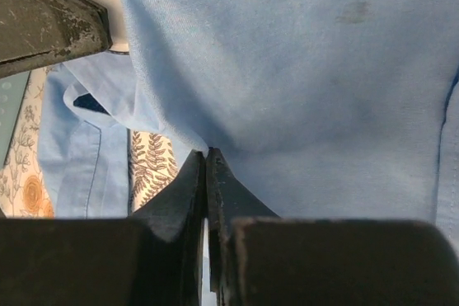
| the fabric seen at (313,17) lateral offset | 4 centimetres to the right |
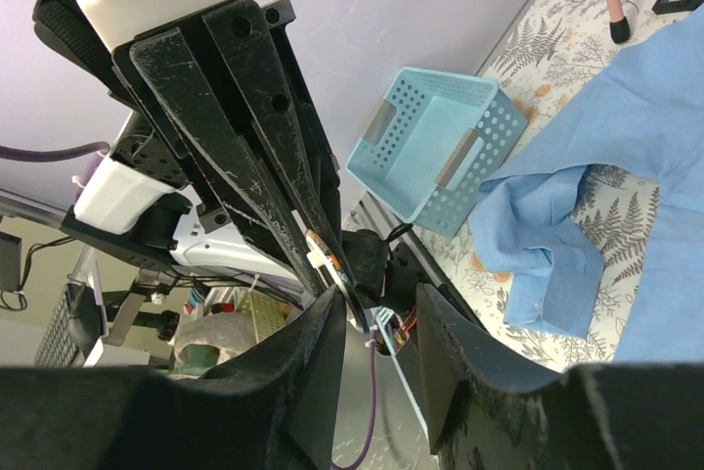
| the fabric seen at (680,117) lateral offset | 28 centimetres to the right |
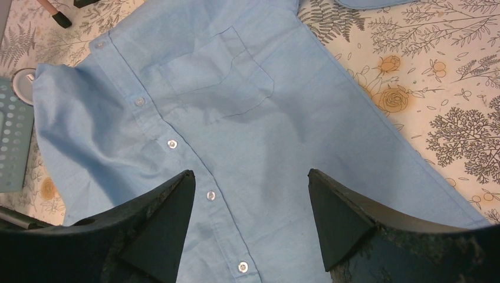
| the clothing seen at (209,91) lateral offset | 6 centimetres to the left |
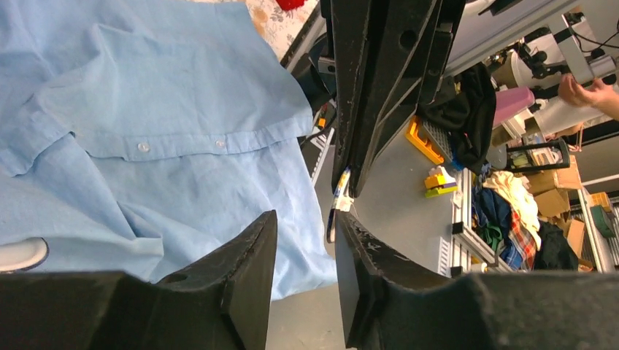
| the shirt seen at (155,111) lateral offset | 18 centimetres to the left |
